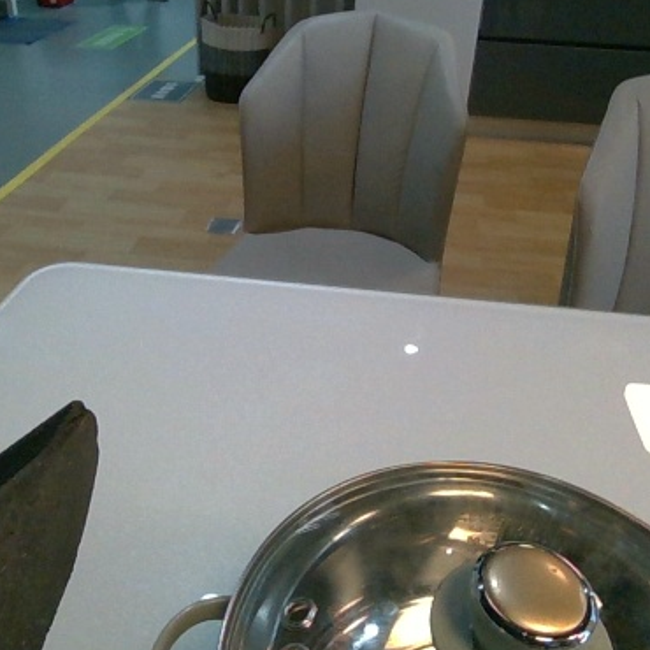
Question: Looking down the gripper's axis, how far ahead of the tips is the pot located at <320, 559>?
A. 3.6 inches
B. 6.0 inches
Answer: B

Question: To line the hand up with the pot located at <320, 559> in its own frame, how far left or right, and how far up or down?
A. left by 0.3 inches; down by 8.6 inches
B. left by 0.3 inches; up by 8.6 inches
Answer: A

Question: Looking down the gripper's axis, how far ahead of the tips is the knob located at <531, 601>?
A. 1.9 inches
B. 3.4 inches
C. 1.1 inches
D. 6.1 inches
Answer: B

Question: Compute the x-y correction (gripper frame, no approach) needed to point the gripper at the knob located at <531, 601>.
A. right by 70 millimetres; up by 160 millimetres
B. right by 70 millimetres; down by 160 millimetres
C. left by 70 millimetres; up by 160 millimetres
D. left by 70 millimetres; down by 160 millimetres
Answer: B

